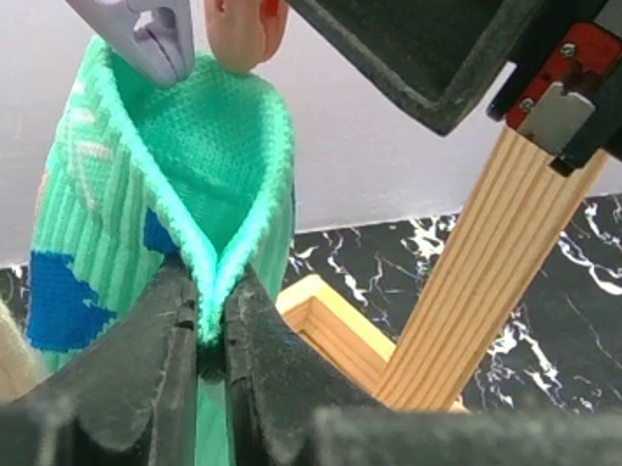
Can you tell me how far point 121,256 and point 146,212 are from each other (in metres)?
0.013

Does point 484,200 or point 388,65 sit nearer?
point 388,65

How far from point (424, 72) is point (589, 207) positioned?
0.743 metres

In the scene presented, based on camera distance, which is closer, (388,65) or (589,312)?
(388,65)

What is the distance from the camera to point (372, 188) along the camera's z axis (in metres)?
0.696

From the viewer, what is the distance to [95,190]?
0.144 metres

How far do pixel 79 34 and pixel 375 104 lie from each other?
25.2 cm

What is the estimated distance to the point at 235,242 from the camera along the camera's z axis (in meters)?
0.133

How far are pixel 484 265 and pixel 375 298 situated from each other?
0.791ft

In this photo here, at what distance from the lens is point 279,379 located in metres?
0.088

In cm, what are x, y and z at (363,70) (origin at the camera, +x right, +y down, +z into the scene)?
(0.8, -2.4, 11.2)

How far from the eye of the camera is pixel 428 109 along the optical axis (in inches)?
4.22

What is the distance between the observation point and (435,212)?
0.751m

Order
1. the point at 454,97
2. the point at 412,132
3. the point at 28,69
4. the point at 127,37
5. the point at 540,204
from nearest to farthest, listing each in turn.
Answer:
the point at 454,97, the point at 127,37, the point at 540,204, the point at 28,69, the point at 412,132

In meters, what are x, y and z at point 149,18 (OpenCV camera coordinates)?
(-0.030, -0.039, 0.134)

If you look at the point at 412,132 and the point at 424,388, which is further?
the point at 412,132

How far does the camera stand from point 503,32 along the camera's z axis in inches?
4.02

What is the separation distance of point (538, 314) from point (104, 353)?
0.631 metres

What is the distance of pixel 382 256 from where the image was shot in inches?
27.42

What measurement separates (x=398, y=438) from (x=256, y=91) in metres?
0.129

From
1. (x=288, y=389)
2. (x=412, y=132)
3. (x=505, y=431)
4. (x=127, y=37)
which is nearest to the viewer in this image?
(x=505, y=431)

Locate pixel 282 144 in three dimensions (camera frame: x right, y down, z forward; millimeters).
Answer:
(-6, -18, 150)

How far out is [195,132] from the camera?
0.163m
